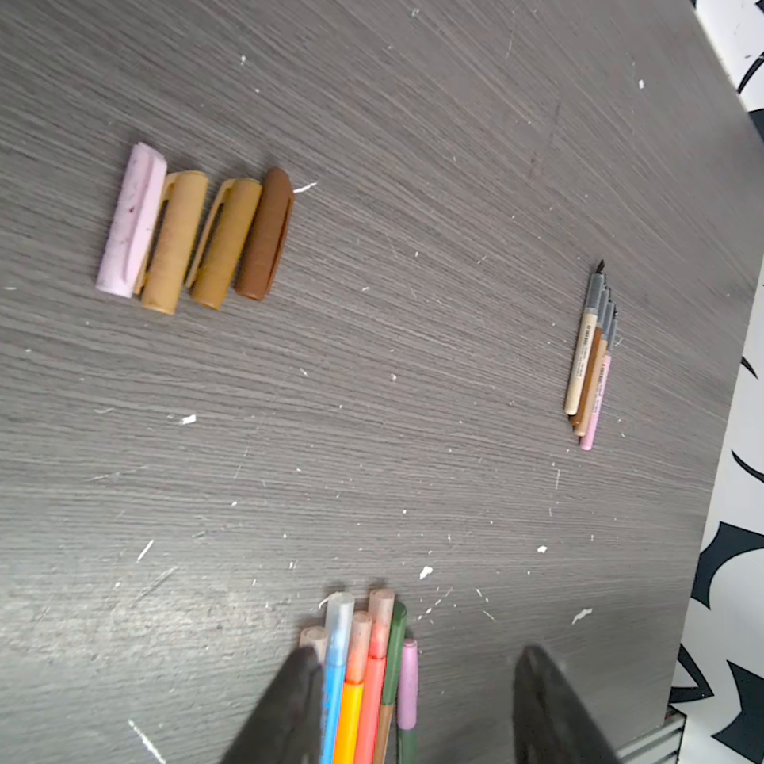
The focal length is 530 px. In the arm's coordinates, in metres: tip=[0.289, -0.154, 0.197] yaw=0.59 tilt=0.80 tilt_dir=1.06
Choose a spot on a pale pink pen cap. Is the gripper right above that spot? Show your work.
Pale pink pen cap: pixel (133, 225)
Where the gripper would land: (124, 462)
Gap right in the image: about 0.006 m
Gap up in the image: about 0.091 m
Image right, in the arm's axes = (cos(yaw), sin(yaw)) = (cos(0.59), sin(0.59)) = (0.831, 0.556)
Image up, in the arm's axes = (-sin(yaw), cos(yaw)) = (-0.556, 0.831)
Move = gap right * image right + gap up * image up = 0.006 * (0.831, 0.556) + 0.091 * (-0.556, 0.831) = (-0.046, 0.079) m
Goal = tip + move = (0.289, -0.154) + (-0.046, 0.079) = (0.243, -0.075) m
Distance to move = sqrt((-0.046)^2 + 0.079^2) = 0.091 m
Lined up (within 0.02 m)? 0.091 >= 0.02, so no
